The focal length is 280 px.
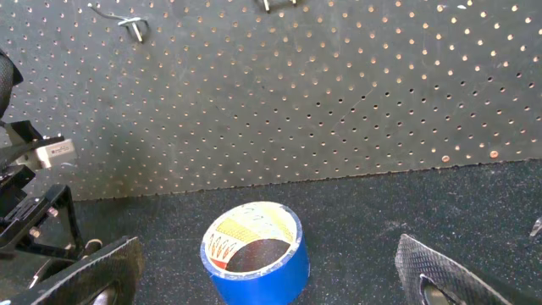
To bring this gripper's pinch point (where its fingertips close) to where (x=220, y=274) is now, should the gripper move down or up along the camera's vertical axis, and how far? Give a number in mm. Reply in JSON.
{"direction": "down", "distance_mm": 66}

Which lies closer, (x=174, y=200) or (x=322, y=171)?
(x=322, y=171)

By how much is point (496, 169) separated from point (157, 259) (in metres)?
0.40

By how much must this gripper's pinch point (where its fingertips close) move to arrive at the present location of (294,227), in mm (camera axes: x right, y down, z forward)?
(22, 34, 148)

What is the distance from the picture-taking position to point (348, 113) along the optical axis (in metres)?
0.33

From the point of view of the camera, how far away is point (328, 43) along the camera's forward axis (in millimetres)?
295

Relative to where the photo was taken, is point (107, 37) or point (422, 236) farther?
point (107, 37)

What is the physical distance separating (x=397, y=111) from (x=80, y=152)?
445mm

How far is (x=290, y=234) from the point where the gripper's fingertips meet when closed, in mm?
181

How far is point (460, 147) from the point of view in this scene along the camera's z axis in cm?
32.4

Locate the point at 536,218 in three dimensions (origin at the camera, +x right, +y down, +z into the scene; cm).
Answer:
(24.8, 5.8, 25.6)

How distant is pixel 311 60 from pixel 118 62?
0.24 meters

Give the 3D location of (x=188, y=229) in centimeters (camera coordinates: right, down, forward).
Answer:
(-10.2, 9.3, 34.7)

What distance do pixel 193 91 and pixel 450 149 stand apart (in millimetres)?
319

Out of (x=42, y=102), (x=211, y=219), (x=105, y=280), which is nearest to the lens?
(x=105, y=280)

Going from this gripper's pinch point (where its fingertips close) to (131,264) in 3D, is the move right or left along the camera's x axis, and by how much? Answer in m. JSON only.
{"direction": "left", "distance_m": 0.045}

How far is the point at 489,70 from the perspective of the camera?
283 millimetres

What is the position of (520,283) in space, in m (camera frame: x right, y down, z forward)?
(0.192, 0.098, 0.212)

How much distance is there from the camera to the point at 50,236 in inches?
15.37

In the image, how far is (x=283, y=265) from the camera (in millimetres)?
219

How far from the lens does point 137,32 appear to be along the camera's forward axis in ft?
1.05

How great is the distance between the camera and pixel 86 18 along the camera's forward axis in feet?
1.06

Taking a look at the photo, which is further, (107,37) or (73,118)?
(73,118)

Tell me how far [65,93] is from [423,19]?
444 millimetres

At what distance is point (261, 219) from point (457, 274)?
22.2cm

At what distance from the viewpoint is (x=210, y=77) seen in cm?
33.3

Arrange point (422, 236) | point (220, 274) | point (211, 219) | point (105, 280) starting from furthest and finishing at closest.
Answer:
point (211, 219) > point (422, 236) > point (220, 274) > point (105, 280)
